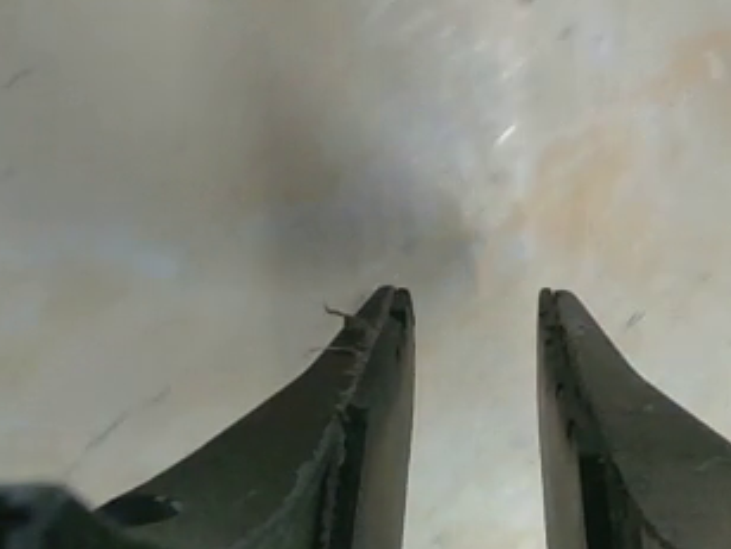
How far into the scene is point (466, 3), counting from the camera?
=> 5.8 in
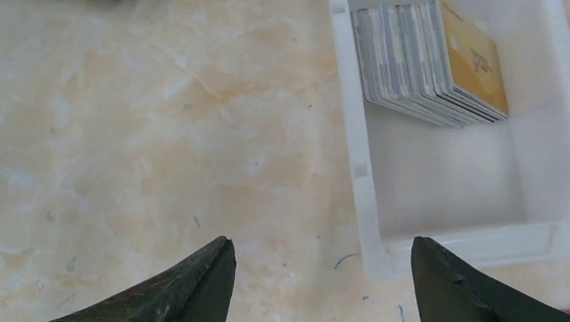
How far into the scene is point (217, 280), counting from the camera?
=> 5.0 in
